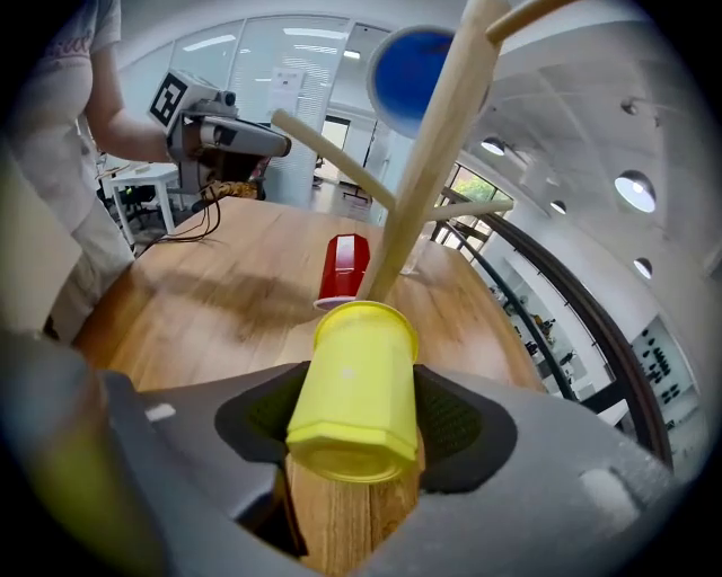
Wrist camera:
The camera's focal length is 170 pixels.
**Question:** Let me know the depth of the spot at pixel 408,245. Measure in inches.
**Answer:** ~3.5 in.

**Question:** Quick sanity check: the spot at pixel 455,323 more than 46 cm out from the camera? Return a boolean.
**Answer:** False

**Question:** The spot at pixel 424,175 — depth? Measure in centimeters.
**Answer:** ~6.5 cm.

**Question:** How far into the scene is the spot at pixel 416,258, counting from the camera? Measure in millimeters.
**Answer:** ~399 mm.

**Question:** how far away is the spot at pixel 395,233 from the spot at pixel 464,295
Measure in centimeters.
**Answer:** ~45.1 cm.

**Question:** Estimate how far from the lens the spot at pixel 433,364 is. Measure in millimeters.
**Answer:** ~255 mm.

